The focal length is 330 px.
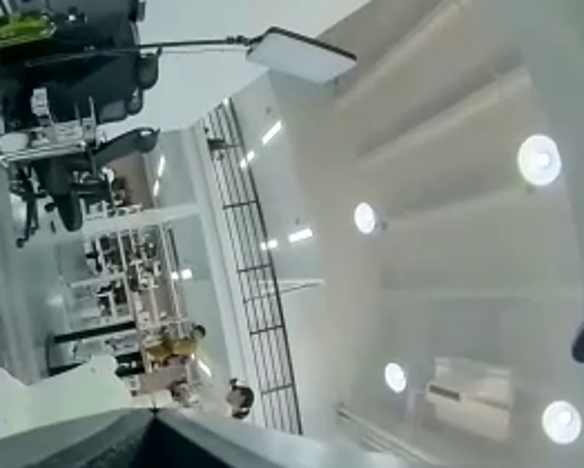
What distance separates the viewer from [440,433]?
630.2 centimetres

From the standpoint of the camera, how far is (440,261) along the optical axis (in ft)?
21.702

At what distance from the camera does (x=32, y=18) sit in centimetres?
45.2

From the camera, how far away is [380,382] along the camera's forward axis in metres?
7.421

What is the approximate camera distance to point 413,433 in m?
6.550

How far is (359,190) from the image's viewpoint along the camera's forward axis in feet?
25.352

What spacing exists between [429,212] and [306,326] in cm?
335.1

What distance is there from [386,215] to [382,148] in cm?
136.0

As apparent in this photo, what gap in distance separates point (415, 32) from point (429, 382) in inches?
246.71

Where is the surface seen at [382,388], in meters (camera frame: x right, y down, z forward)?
(2.099, 3.262, 7.367)

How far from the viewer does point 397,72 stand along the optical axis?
21.678 feet

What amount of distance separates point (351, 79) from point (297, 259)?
4.050 meters

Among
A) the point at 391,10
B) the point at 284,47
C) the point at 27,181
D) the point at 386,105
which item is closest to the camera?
the point at 284,47

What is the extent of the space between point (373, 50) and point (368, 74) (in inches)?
19.43

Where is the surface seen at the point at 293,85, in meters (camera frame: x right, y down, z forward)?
(0.174, -3.426, 7.842)

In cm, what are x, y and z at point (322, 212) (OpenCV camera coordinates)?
(65.0, -45.2, 763.9)

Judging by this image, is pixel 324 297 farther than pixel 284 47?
Yes

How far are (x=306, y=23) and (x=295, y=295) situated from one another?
214.78 inches

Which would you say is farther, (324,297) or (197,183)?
(324,297)

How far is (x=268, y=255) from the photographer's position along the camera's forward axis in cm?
741.9

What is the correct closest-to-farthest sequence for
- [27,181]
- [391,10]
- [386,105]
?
1. [27,181]
2. [391,10]
3. [386,105]

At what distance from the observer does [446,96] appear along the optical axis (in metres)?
5.978

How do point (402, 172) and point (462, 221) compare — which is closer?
point (462, 221)
